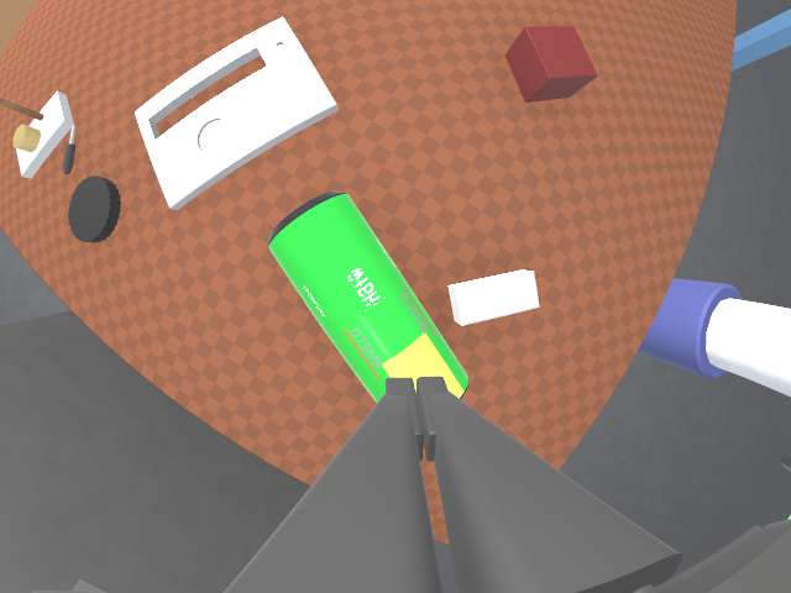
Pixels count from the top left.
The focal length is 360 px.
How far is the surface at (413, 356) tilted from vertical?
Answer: 72 degrees
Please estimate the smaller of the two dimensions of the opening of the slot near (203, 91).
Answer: 20 millimetres
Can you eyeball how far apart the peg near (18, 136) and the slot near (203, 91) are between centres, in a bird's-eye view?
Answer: 191 millimetres
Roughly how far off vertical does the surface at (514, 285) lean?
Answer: 90 degrees
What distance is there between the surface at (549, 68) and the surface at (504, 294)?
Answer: 147 millimetres
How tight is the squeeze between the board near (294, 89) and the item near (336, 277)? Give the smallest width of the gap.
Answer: 56 millimetres
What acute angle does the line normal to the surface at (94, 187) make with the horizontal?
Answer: 90 degrees
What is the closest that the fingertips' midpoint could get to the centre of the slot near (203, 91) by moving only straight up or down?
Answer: 208 millimetres
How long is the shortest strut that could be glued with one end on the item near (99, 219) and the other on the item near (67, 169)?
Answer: 27 millimetres
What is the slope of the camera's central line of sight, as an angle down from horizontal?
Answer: 83 degrees
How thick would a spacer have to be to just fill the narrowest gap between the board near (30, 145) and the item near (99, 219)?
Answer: 69 millimetres
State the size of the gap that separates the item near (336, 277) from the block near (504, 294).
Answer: 14 millimetres
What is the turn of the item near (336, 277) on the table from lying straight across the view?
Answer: 56 degrees
